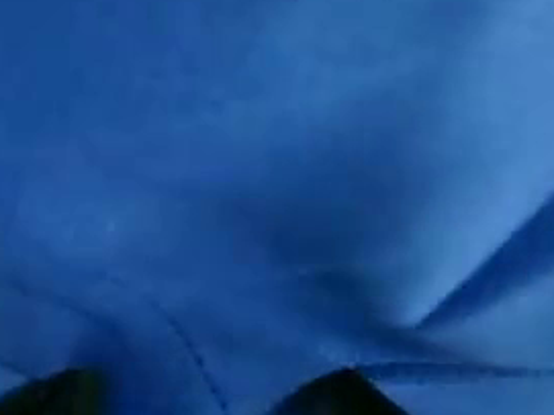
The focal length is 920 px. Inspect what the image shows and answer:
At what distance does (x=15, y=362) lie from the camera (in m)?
0.120

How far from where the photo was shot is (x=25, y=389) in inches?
4.66

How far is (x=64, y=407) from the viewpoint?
115 mm

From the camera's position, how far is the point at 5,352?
0.119m
